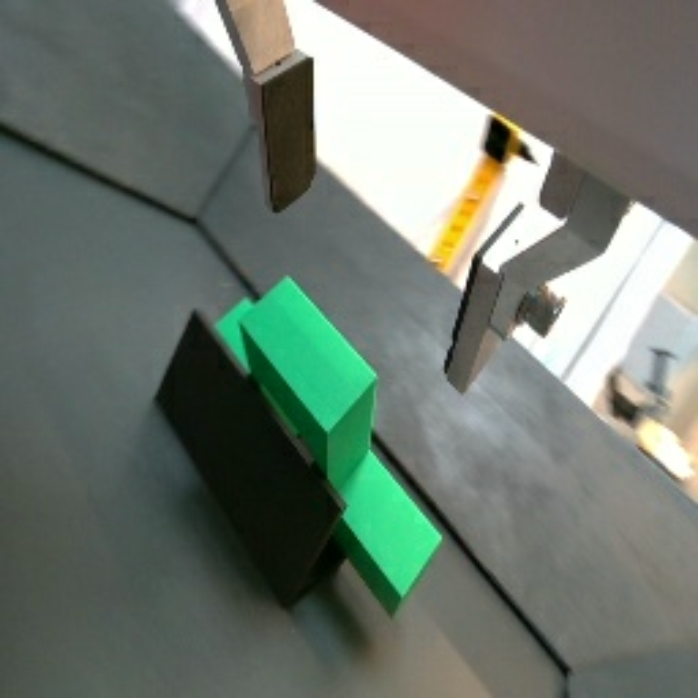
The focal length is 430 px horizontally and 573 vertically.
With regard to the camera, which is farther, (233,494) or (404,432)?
(404,432)

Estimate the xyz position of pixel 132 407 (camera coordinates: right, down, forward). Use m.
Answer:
(-0.113, 0.023, 0.230)

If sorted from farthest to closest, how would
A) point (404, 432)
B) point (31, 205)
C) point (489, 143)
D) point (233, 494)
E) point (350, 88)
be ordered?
point (350, 88)
point (489, 143)
point (404, 432)
point (31, 205)
point (233, 494)

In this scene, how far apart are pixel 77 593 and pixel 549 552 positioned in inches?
14.87

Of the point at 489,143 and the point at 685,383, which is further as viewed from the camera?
the point at 685,383

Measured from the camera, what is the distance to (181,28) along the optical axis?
54.1 cm

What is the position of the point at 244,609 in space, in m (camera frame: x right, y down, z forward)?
(-0.042, 0.084, 0.185)

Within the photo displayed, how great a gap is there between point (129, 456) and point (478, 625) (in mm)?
254

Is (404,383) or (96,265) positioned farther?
(404,383)

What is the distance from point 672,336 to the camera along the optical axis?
1.46 metres

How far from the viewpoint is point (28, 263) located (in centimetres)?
26.0

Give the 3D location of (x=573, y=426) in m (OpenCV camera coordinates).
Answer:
(0.246, 0.059, 0.448)

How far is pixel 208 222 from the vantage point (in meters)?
0.56

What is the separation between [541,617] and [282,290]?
1.043 feet

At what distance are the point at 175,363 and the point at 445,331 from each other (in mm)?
337

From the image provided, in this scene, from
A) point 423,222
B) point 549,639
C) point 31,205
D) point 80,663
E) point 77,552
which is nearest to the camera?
point 80,663

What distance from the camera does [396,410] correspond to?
0.45m

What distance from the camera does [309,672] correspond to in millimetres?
184

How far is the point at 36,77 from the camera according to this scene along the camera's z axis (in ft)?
1.27

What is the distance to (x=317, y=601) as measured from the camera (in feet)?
0.72

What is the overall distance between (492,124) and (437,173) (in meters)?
0.12

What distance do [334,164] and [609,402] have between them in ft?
2.08

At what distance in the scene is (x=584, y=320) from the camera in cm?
53.8
